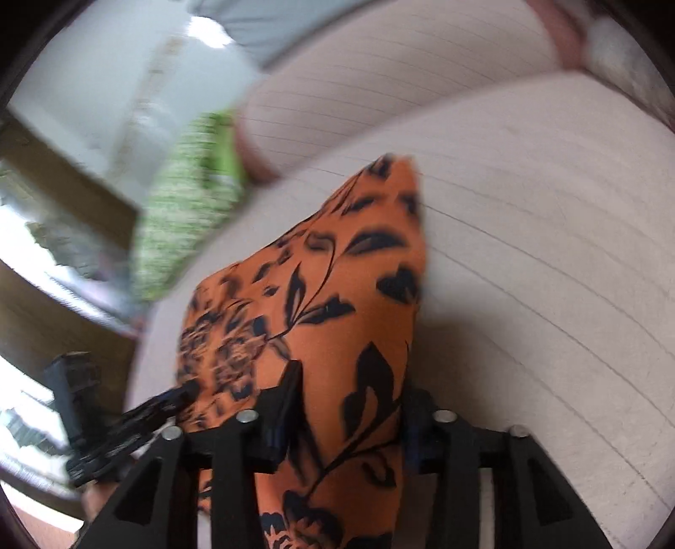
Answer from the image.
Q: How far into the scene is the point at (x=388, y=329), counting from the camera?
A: ~4.4 inches
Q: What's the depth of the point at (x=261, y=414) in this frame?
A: ~3.2 inches
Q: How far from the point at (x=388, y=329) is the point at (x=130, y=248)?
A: ~56.2 inches
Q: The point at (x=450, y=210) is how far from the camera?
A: ~8.4 inches
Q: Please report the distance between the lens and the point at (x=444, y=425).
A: ~2.8 inches
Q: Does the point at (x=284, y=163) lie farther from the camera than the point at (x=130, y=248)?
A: no
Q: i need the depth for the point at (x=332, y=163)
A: ~15.6 inches
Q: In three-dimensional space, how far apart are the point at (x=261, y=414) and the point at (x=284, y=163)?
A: ~18.5 inches
